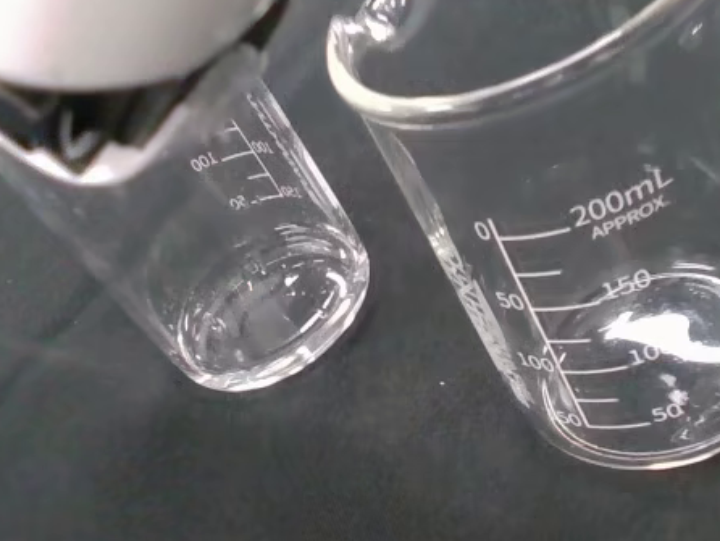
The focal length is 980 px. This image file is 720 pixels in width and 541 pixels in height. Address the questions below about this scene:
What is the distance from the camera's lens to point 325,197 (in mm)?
294

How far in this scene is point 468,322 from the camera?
25.3 centimetres

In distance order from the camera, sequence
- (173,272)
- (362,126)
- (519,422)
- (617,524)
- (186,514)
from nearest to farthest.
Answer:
(617,524)
(519,422)
(186,514)
(173,272)
(362,126)

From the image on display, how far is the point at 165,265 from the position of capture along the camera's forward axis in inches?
10.89

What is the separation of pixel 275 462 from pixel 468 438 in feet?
0.17

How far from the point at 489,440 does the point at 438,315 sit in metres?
0.05

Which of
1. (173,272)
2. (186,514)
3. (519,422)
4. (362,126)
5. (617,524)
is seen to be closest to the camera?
(617,524)

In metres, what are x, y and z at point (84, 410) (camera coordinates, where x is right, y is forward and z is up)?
(-0.082, 0.300, -0.042)

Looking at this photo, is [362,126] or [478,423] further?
[362,126]

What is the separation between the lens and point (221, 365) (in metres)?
0.28

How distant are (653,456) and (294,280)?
0.13 m

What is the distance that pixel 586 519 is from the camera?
0.647 ft

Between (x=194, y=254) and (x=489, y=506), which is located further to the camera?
(x=194, y=254)

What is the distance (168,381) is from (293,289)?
0.04 meters

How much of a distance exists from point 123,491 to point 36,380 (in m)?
0.07

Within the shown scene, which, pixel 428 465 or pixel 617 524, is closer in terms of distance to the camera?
pixel 617 524

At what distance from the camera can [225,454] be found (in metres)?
0.26

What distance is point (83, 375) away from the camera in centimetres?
31.3

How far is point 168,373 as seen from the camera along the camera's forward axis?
29.4cm

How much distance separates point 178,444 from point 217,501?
2.8cm

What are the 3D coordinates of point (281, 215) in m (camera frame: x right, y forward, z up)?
(-0.023, 0.299, 0.016)

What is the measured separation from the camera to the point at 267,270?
299 millimetres

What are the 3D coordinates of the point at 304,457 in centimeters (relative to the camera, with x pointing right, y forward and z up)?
(-1.4, 24.5, -4.7)
